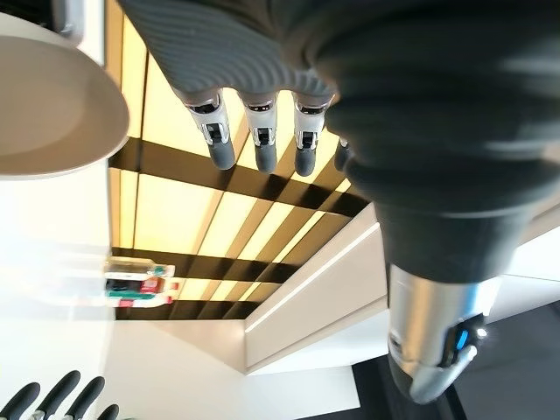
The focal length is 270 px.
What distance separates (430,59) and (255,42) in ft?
0.174

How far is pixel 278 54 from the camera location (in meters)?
0.084

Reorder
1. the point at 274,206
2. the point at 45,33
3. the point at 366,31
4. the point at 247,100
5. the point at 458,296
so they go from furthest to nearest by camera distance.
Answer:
the point at 274,206
the point at 45,33
the point at 247,100
the point at 458,296
the point at 366,31

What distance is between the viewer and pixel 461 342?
0.270ft

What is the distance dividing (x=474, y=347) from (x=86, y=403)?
0.349 metres

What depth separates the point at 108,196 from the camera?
2.574 feet

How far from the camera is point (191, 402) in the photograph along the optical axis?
4.133ft

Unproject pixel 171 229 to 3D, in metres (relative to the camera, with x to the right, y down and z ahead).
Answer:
(-0.394, 0.014, 0.939)

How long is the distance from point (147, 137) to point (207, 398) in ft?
3.943

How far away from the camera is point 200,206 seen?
0.872 metres

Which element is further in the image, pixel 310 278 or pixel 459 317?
pixel 310 278

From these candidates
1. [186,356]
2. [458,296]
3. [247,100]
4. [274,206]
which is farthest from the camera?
[186,356]

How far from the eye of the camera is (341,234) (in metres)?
0.978

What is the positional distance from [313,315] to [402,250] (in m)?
1.019

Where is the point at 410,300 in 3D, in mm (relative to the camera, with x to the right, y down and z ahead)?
(38, 23, 83)

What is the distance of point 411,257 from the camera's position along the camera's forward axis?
2.96 inches

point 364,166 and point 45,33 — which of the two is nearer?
point 364,166

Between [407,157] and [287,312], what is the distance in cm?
121.2

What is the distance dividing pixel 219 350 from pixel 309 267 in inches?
28.67

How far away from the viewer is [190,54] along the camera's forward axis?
0.087 meters

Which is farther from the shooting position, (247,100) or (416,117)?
(247,100)

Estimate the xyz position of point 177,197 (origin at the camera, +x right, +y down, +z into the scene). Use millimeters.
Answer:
(-331, -86, 832)

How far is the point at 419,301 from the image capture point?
8.1 cm
